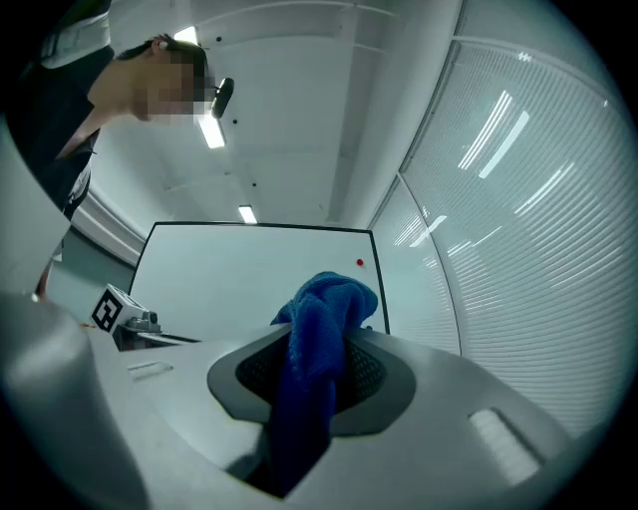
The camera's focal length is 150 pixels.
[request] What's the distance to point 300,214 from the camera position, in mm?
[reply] 2930
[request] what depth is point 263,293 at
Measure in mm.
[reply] 550
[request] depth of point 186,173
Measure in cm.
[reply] 174.7
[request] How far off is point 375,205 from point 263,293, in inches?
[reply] 63.3
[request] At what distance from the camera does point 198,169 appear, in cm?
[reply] 175.4
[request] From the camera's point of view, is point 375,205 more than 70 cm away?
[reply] Yes
